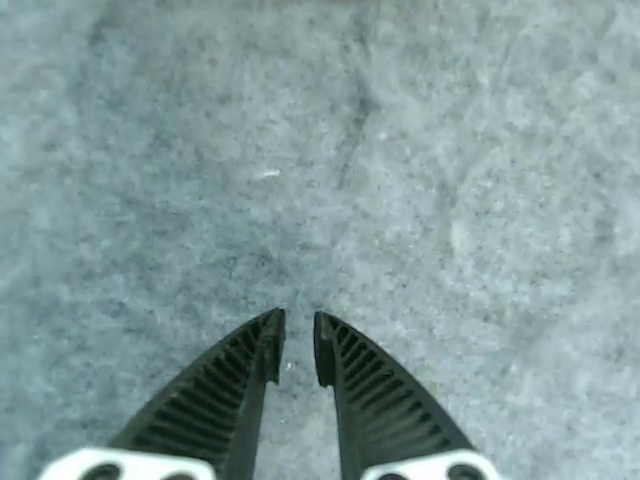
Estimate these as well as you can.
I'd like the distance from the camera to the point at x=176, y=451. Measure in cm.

about 8 cm

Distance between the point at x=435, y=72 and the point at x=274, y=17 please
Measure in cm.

about 5 cm

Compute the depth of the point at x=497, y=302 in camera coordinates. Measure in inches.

about 5 in

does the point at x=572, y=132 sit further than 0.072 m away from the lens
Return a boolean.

true

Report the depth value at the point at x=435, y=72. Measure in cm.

about 14 cm

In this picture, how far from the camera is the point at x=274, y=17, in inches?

about 6 in

